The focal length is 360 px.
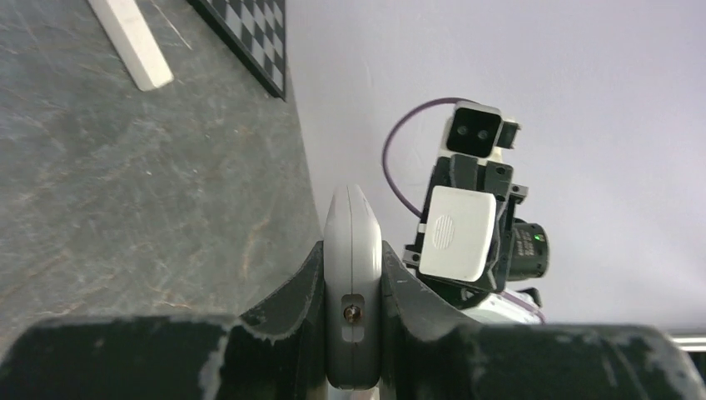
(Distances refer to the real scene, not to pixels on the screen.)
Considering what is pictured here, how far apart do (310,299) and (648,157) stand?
0.866 m

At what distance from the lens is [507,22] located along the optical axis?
0.716 m

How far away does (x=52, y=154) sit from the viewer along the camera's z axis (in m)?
0.272

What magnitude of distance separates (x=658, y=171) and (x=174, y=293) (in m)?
0.876

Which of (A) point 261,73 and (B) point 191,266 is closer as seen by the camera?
(B) point 191,266

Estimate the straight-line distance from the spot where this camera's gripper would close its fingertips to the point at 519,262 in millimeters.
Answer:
248

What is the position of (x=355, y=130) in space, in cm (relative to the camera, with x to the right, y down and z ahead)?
(-0.7, -16.0, 81.5)

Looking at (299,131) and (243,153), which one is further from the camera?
(299,131)

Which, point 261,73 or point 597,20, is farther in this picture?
point 597,20

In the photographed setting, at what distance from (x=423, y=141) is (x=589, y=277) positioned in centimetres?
47.2

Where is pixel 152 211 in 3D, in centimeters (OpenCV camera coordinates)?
(-20.8, 1.0, 36.0)

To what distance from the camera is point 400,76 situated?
77.7 centimetres

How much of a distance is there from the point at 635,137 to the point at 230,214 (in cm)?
77.3

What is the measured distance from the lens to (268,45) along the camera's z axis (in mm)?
633

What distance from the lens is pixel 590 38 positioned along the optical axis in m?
0.692

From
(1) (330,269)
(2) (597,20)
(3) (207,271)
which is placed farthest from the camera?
(2) (597,20)

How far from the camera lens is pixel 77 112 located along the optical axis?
0.295 m

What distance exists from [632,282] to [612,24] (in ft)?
1.732

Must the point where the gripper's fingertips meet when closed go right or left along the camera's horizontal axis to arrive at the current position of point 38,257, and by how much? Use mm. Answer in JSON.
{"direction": "left", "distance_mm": 226}

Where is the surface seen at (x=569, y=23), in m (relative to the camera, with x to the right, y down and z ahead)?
(0.410, -0.346, 0.694)

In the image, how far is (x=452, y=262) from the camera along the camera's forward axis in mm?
189

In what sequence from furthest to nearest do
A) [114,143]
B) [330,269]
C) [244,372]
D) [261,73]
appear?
[261,73] → [114,143] → [330,269] → [244,372]

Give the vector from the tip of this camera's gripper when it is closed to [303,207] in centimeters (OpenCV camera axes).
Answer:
(-11.5, -0.6, 61.0)

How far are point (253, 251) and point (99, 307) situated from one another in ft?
0.832

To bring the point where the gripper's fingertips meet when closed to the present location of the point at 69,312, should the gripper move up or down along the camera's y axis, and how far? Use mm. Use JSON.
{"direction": "down", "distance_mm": 65}

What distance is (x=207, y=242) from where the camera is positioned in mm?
437

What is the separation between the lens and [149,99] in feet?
1.226
